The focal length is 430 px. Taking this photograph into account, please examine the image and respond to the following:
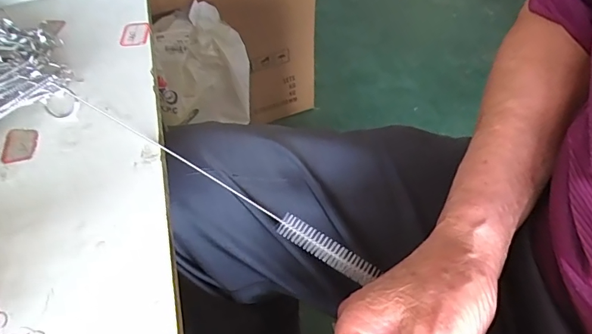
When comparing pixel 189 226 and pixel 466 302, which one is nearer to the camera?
pixel 466 302

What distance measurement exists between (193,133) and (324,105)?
963mm

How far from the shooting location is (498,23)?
1435mm

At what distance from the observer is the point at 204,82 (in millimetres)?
903

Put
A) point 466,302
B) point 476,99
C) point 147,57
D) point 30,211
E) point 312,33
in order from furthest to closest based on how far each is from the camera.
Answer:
point 476,99 → point 312,33 → point 147,57 → point 30,211 → point 466,302

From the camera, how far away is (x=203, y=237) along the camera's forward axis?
36.5cm

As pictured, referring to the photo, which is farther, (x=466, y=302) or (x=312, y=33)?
(x=312, y=33)

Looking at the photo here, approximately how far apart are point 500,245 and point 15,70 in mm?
372

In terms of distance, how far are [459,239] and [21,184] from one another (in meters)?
0.287

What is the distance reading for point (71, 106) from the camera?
33.6cm

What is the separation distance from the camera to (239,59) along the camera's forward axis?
0.936 meters

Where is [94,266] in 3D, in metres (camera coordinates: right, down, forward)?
(-0.118, 0.059, 0.252)

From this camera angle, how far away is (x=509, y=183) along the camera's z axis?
27.4 cm

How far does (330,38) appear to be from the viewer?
4.868ft

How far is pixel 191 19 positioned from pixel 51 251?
27.47 inches

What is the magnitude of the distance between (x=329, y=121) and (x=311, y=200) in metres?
0.990

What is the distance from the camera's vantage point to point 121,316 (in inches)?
9.15

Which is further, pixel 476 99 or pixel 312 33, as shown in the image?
pixel 476 99

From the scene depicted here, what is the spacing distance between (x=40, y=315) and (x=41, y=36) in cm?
25.1

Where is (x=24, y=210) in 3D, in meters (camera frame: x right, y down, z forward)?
(-0.177, 0.028, 0.279)

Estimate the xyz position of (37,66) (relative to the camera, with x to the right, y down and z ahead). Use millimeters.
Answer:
(-207, -81, 344)

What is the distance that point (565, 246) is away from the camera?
224 mm

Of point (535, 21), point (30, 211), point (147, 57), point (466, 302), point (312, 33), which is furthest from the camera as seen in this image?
point (312, 33)
